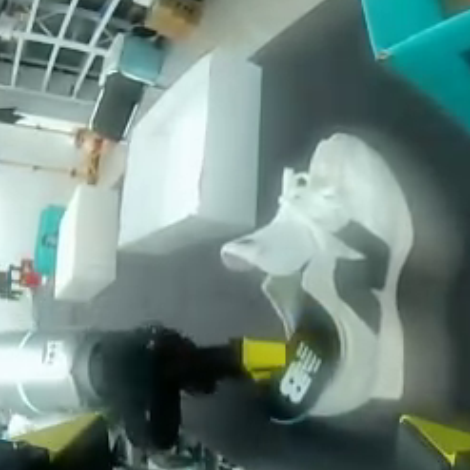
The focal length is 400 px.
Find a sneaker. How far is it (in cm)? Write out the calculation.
Pixel: (335, 244)
Edge pixels: (295, 172), (369, 398)
Span in the image = √((369 − 295)² + (398 − 172)²) = 238 px
True span ≈ 23.2 cm
Distance = focal length × true span / span in the image = 400 × 23.2 / 238 = 39.0 cm
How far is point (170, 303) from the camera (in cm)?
82.6
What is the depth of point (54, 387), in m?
0.359
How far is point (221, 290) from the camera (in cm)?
66.1
